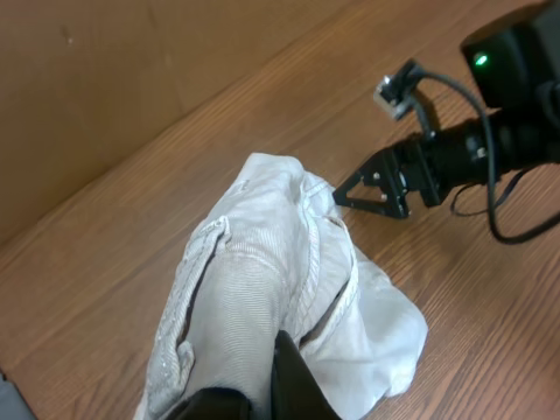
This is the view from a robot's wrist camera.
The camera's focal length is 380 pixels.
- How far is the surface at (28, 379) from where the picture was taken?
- About 46.4 centimeters.
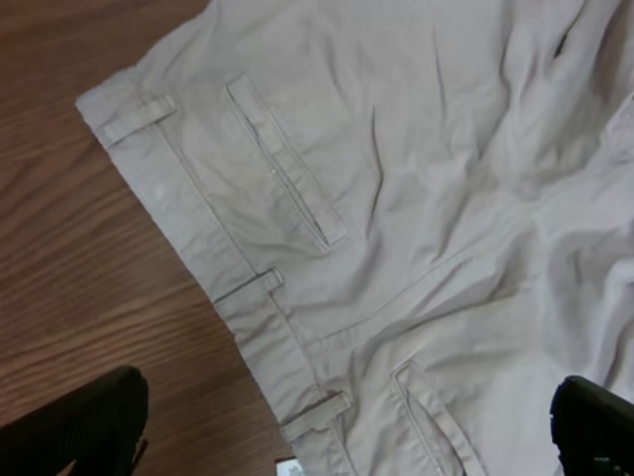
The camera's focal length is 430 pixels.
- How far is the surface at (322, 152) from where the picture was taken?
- About 33.7 centimeters.
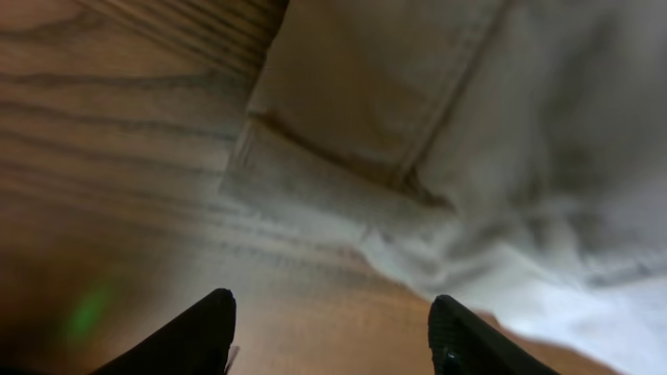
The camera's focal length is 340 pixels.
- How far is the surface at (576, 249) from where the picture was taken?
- About 11.8 centimeters.
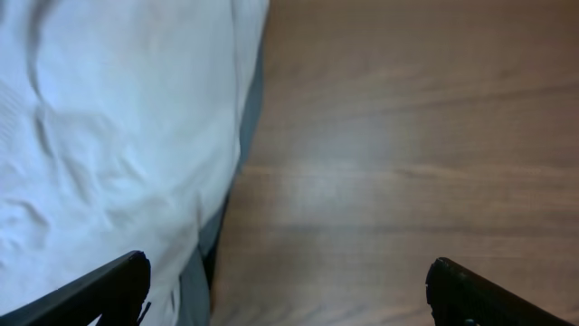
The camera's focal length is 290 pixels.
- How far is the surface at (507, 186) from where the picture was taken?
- About 35.3 centimeters.
